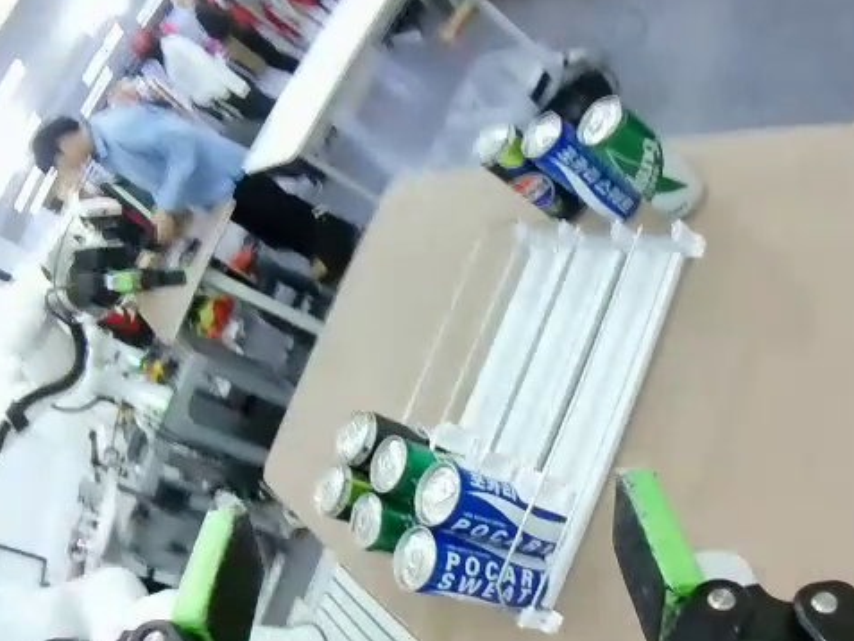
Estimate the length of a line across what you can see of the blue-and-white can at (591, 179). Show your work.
Physical span: about 14.3 cm
Opposite edges: (528, 124), (633, 216)
Apparent span = sqrt((633 - 528)^2 + (216 - 124)^2) = 140 px
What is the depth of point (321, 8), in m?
3.62
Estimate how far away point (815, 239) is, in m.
0.49
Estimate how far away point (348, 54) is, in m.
1.99
